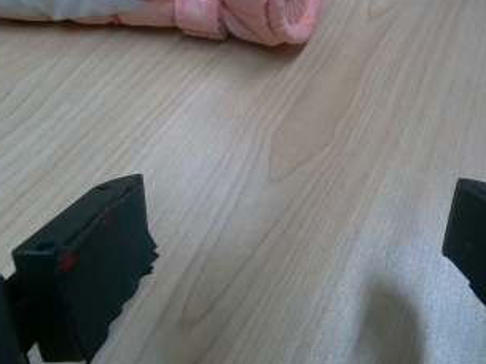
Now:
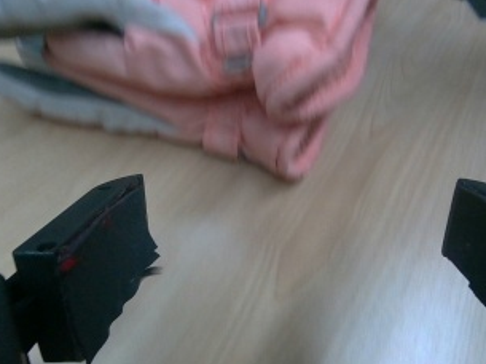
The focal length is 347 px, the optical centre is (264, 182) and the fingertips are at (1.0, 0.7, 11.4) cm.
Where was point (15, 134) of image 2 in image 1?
out of view
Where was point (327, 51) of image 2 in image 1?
out of view
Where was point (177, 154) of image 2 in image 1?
[147, 42]
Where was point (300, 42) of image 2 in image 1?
out of view
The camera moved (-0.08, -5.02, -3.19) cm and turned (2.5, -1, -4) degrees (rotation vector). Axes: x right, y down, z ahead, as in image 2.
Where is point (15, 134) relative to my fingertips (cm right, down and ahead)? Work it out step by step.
In image 1: out of view, so can't triangulate
Estimated depth ≈ 22.0 cm
Right of the camera ≈ -16.0 cm
Down from the camera ≈ -3.0 cm
Offset = (right, down, depth) − fingertips = (-16.0, -3.0, 22.0) − (1.0, 0.7, 11.4) = (-17.0, -3.7, 10.6) cm
Between the fingers? no
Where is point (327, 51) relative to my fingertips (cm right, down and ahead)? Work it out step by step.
In image 1: out of view, so can't triangulate
Estimated depth ≈ 15.1 cm
Right of the camera = (x − centre x) × depth / focal length = (327 − 264) × 15.1 / 347 = 2.7 cm
Down from the camera = (y − centre y) × depth / focal length = (51 − 182) × 15.1 / 347 = -5.7 cm
Offset = (right, down, depth) − fingertips = (2.7, -5.7, 15.1) − (1.0, 0.7, 11.4) = (1.7, -6.4, 3.7) cm
Between the fingers? no
